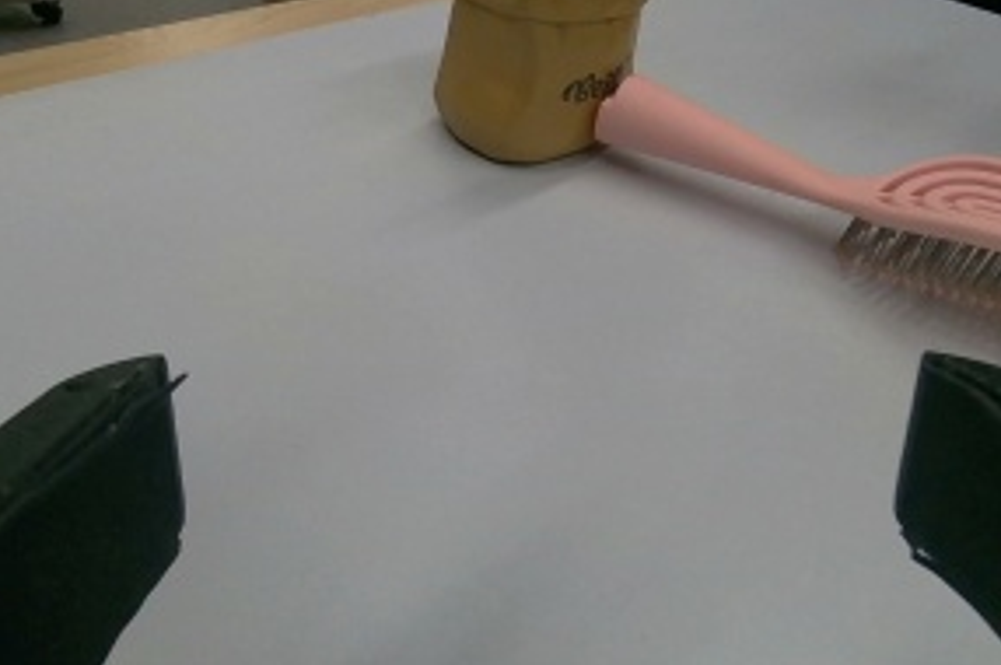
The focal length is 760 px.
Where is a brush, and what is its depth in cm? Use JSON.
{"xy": [981, 229], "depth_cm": 24.7}
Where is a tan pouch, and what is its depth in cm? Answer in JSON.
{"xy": [537, 47], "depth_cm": 28.7}
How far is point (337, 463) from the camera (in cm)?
19.8
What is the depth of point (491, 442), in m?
0.208
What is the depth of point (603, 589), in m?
0.176
